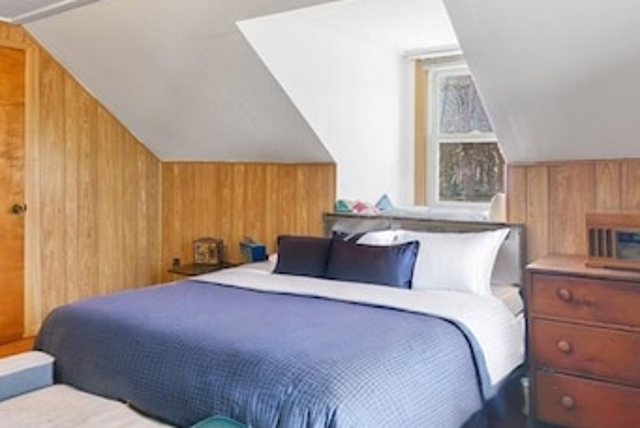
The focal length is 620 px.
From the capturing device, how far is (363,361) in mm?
2066

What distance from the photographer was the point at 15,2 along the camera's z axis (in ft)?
11.3

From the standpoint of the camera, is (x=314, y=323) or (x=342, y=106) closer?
(x=314, y=323)

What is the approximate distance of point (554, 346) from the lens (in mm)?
2922

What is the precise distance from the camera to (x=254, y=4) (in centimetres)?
304

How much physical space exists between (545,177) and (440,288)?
856 millimetres

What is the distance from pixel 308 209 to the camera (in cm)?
415

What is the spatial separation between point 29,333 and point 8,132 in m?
1.42

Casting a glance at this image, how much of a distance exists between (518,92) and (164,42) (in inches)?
77.0

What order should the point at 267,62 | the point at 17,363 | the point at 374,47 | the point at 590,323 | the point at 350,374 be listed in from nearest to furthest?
the point at 350,374, the point at 17,363, the point at 590,323, the point at 267,62, the point at 374,47

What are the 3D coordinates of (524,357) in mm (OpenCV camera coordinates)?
(905, 642, 3049)

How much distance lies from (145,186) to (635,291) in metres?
3.48

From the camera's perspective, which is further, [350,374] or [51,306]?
[51,306]

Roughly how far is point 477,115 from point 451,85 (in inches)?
11.4

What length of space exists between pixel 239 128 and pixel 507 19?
1961 mm

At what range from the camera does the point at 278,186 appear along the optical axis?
428 centimetres

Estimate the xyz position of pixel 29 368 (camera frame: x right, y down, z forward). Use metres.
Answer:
(-1.15, 0.61, 2.34)

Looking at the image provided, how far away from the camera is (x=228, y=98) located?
3.83 meters

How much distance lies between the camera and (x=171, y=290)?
3.00 m

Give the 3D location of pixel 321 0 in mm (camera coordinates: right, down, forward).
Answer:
(4, -1019, 2925)

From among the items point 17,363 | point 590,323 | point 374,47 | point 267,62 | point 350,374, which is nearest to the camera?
point 350,374

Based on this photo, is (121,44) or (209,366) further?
(121,44)

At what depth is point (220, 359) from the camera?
2097 mm
